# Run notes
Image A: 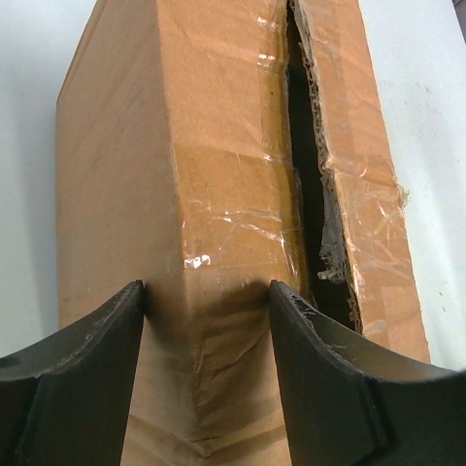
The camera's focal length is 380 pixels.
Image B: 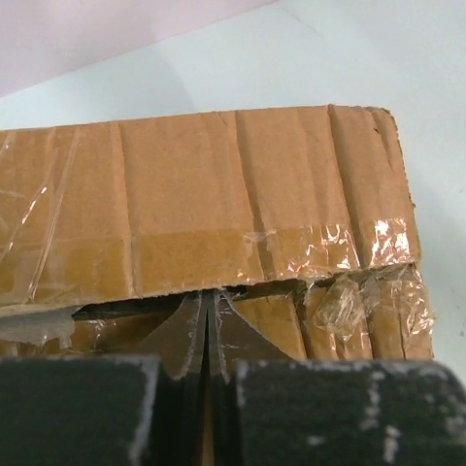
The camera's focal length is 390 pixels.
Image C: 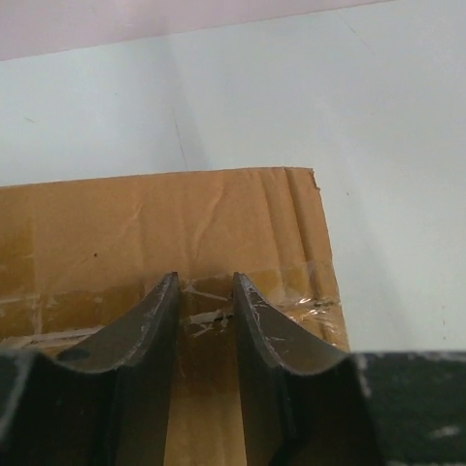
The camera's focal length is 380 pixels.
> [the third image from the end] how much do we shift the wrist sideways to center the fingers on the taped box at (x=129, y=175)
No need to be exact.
3cm to the left
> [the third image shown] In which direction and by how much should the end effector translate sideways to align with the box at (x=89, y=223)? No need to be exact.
5cm to the left
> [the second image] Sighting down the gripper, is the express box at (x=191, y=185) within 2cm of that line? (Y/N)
N
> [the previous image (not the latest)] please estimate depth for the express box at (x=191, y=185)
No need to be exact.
13cm
